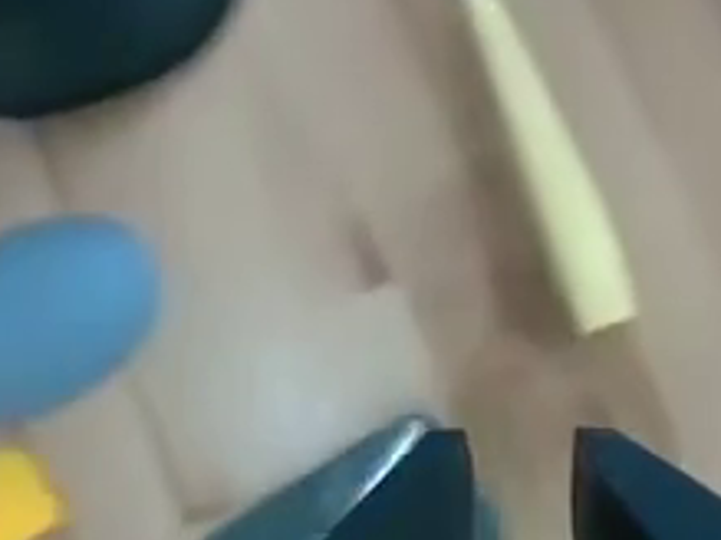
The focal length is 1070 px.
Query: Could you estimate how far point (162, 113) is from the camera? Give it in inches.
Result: about 13.3 inches
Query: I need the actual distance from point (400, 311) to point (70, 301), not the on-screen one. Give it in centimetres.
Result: about 10.0 centimetres
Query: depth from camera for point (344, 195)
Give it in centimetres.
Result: about 32.8 centimetres
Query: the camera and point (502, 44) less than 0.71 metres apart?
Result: yes
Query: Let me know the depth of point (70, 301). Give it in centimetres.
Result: about 33.2 centimetres
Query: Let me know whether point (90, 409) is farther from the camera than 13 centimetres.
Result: yes
